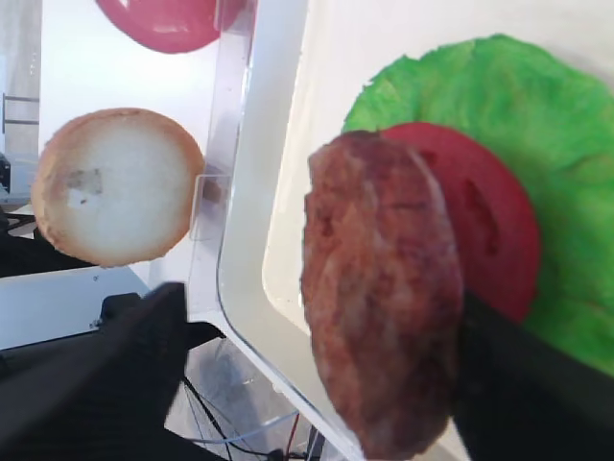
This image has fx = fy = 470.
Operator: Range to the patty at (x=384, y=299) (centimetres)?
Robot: 10.0
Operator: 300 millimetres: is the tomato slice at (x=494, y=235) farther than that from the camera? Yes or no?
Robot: No.
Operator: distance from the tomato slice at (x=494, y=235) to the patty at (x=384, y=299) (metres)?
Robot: 0.052
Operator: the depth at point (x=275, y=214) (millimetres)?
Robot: 263
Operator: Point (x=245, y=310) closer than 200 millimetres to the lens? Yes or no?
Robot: No.
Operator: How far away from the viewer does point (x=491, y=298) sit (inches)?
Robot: 5.3
